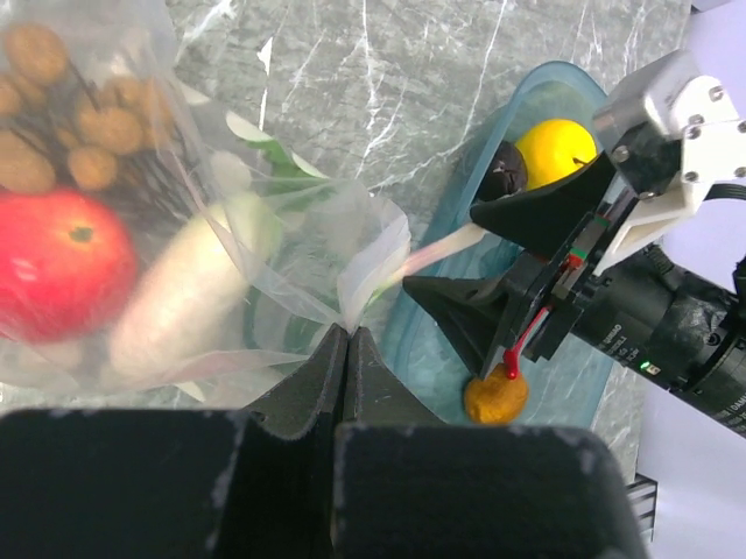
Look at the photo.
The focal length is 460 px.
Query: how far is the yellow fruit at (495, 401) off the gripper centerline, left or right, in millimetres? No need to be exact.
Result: 121 right
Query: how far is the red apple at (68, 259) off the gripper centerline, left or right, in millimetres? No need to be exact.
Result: 156 left
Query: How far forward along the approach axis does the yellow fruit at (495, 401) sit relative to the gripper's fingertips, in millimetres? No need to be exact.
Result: 106
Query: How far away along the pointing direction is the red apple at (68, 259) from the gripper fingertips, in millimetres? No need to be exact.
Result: 78
